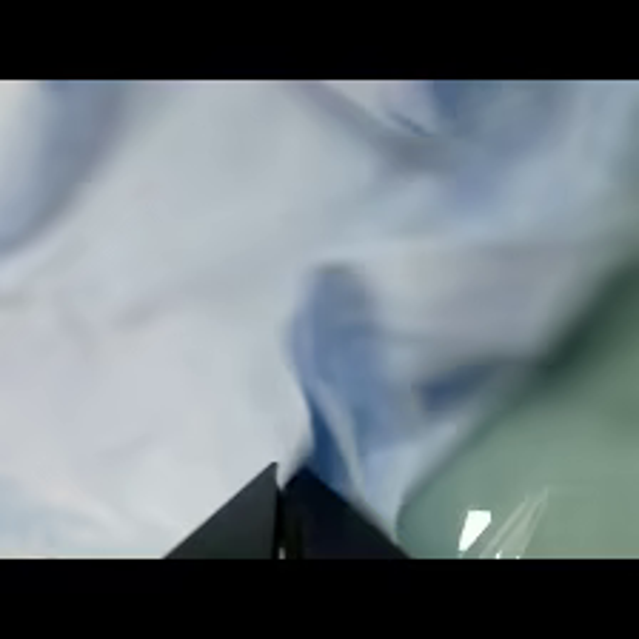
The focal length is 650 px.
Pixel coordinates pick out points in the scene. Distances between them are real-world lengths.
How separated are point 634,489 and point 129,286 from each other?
0.662 feet

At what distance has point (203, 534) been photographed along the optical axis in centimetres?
14.1

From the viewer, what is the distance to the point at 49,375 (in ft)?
1.186

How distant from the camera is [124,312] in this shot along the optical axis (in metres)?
0.291

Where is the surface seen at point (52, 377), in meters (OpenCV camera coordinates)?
(-0.124, 0.013, 0.361)

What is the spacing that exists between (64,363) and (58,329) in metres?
0.020

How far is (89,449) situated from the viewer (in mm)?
366

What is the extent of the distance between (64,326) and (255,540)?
0.741ft

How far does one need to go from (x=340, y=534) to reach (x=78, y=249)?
0.670 ft

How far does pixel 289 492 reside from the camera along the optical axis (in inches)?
6.79

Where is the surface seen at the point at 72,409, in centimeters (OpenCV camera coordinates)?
(-11.3, 3.0, 36.0)

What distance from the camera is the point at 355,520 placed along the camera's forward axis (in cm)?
15.0

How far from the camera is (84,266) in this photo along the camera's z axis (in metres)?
0.297

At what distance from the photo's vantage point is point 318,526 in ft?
0.483

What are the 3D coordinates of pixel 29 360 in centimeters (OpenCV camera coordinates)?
(-14.0, 0.3, 36.9)

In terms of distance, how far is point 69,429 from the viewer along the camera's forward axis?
1.217 feet
